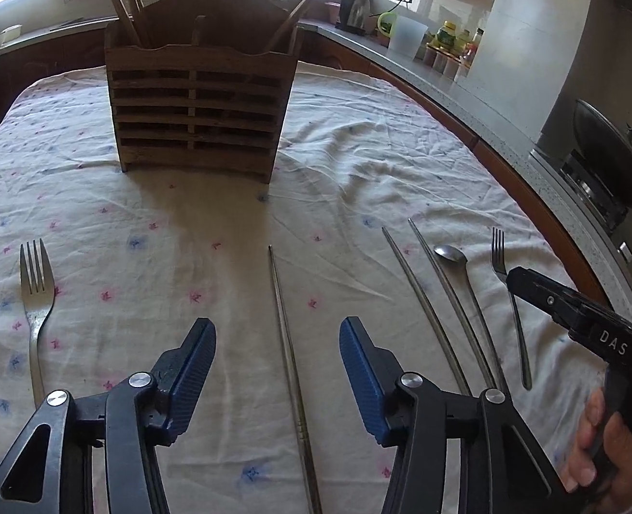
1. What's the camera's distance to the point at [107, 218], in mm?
about 184 millimetres
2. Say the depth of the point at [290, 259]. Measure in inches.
about 8.3 inches
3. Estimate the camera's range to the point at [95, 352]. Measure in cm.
about 12.6 centimetres
